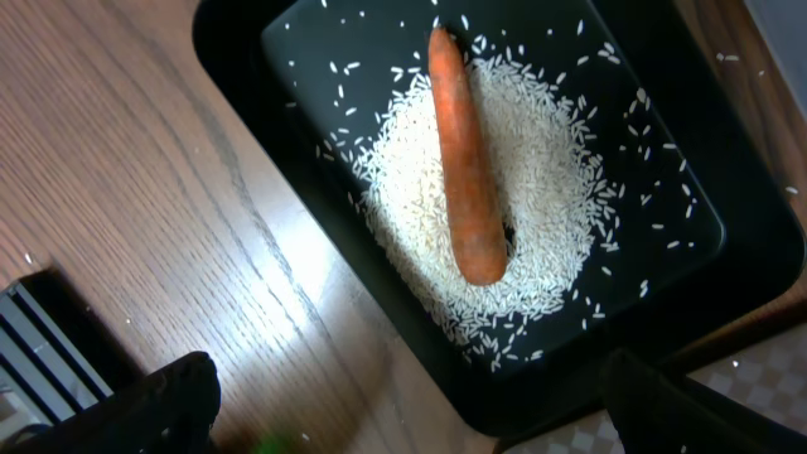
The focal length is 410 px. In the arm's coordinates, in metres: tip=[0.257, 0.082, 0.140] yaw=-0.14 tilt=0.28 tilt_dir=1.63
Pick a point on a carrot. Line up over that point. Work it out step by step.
Carrot: pixel (472, 199)
Where the gripper would land: (418, 239)
Offset right in the picture ≈ 0.028 m
Offset up in the picture ≈ 0.026 m
Picture right, in the arm's axes = (cos(yaw), sin(yaw)) = (cos(-0.14), sin(-0.14)) = (0.990, -0.140)
Picture up, in the arm's axes = (-sin(yaw), cos(yaw)) = (0.140, 0.990)
Move = offset right × picture right + offset up × picture up = 0.028 × (0.990, -0.140) + 0.026 × (0.140, 0.990) = (0.031, 0.022) m
New position = tip + move = (0.257, 0.082) + (0.031, 0.022) = (0.288, 0.104) m
Length of the move = √(0.031² + 0.022²) = 0.038 m
Lined up already (within 0.02 m)? 0.038 ≥ 0.02, so no
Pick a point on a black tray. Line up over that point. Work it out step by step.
Black tray: pixel (719, 284)
Where the gripper would land: (418, 239)
Offset right in the picture ≈ 0.163 m
Offset up in the picture ≈ -0.017 m
Picture right, in the arm's axes = (cos(yaw), sin(yaw)) = (cos(-0.14), sin(-0.14)) = (0.990, -0.140)
Picture up, in the arm's axes = (-sin(yaw), cos(yaw)) = (0.140, 0.990)
Move = offset right × picture right + offset up × picture up = 0.163 × (0.990, -0.140) + (-0.017) × (0.140, 0.990) = (0.159, -0.040) m
New position = tip + move = (0.257, 0.082) + (0.159, -0.040) = (0.416, 0.042) m
Length of the move = √(0.159² + (-0.040)²) = 0.164 m
Lined up already (within 0.02 m)? 0.164 ≥ 0.02, so no
